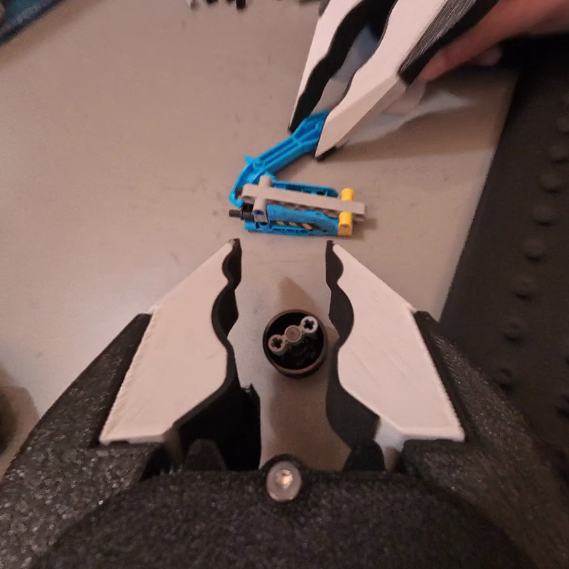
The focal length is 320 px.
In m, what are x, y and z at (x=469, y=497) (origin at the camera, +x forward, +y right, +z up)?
(0.054, 0.031, -0.035)

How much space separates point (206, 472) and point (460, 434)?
1.91 inches

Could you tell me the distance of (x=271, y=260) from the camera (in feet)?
0.61

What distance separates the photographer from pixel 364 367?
0.08m

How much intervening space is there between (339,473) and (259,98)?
0.845 ft

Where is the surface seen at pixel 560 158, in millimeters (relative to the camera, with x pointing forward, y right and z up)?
(168, 150, 69)

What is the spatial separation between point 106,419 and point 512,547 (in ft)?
0.24

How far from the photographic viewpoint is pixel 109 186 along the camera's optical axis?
223 mm

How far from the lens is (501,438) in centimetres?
6.2

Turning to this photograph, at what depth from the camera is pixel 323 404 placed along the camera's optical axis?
15.5cm

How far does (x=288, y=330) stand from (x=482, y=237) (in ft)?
0.37

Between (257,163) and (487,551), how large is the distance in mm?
192

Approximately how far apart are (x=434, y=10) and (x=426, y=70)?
1.40 inches

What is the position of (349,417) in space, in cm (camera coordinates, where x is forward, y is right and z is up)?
(7.3, 1.5, -3.0)

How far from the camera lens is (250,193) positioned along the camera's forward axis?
0.18 metres

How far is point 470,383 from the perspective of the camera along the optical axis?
72 mm

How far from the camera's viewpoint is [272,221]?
0.18 meters

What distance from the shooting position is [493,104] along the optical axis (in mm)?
213
